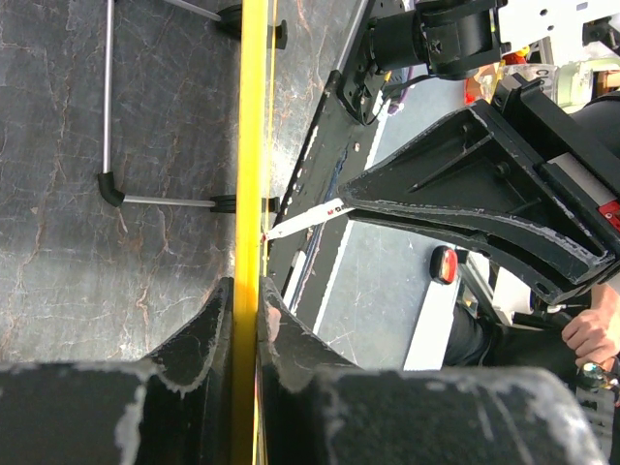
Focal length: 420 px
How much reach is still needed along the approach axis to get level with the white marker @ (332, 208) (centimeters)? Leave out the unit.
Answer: 8.2
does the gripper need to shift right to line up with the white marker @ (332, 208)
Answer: Yes.
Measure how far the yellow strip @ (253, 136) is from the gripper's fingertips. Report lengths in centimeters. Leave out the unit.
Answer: 6.4
